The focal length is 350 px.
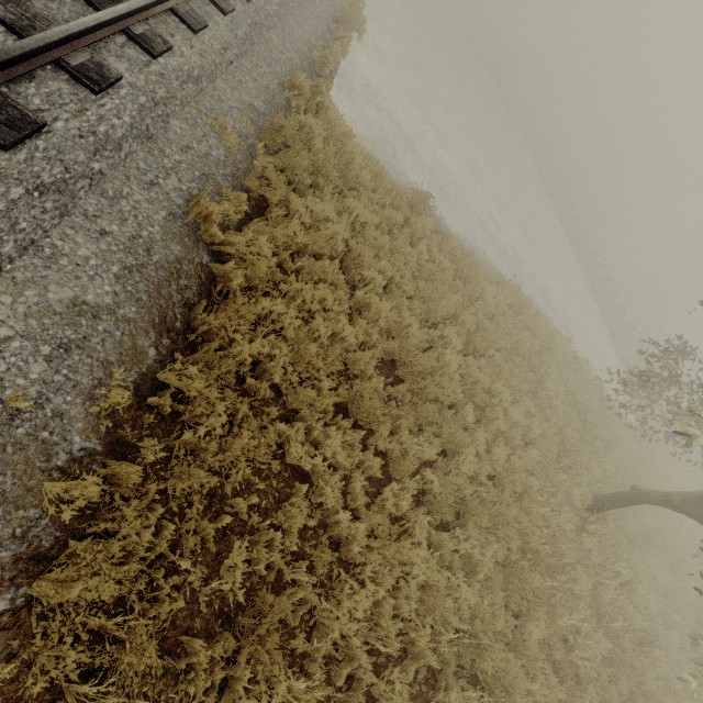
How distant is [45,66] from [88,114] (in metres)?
0.57

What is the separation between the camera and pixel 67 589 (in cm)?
244

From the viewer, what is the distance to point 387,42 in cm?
1967

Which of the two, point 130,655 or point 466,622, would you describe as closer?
point 130,655

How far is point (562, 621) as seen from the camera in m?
6.07

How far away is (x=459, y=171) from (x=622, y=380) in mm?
12123

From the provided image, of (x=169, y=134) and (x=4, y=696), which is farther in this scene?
(x=169, y=134)

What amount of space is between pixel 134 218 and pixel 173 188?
76 centimetres

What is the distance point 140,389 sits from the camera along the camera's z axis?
3.43 metres

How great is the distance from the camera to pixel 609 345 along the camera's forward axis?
25.4m

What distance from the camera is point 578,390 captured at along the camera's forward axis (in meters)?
12.1

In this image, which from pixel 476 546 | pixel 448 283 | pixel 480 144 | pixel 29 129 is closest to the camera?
pixel 29 129

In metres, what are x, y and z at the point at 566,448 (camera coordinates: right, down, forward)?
(6.14, 2.78, 10.05)

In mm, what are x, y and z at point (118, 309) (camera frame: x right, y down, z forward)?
(-2183, -395, 3287)

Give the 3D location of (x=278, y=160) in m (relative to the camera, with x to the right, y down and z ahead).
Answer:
(-1.33, -3.47, 6.39)

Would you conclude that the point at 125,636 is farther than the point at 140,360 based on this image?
No

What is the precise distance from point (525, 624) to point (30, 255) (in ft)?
26.4

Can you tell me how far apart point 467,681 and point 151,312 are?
20.6 feet

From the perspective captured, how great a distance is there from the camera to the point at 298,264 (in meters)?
5.39

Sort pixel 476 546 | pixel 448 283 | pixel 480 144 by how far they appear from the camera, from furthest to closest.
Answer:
pixel 480 144 > pixel 448 283 > pixel 476 546

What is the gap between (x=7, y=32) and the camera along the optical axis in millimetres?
3492

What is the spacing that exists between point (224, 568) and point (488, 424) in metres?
6.22
